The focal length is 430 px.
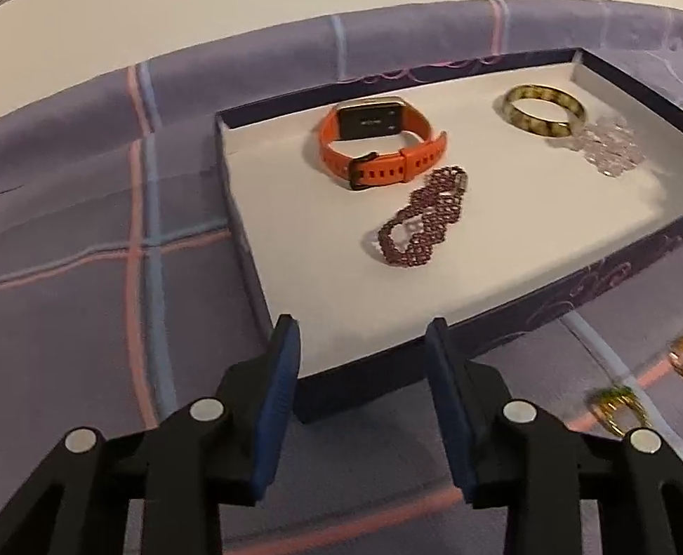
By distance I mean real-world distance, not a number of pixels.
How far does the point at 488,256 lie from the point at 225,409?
143mm

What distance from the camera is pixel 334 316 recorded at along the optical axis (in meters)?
0.173

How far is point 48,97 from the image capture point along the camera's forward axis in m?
0.274

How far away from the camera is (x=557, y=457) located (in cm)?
6.5

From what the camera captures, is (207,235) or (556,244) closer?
(556,244)

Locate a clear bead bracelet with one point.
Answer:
[609, 145]

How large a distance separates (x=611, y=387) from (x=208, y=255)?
0.608 feet

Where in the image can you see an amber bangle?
(544, 110)

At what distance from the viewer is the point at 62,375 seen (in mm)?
156

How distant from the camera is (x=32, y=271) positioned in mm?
195

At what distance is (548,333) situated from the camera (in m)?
0.159

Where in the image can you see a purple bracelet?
[421, 217]

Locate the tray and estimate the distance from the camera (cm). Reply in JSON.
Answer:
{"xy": [623, 264], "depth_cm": 15.8}

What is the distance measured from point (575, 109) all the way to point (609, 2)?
0.929 feet

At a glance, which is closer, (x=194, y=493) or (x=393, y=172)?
(x=194, y=493)

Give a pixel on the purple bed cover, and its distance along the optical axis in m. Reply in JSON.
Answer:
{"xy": [27, 303], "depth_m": 0.181}

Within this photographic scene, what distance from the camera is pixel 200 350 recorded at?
6.53 inches

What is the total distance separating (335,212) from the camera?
21.3 cm

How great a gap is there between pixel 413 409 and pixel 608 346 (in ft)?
0.277

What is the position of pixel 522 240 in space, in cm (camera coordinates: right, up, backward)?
(8.6, 1.6, -19.1)

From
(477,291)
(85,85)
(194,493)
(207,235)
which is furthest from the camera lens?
(85,85)

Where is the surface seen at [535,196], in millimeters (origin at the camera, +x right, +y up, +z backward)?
(103, 41, -210)

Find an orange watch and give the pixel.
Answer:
(381,152)
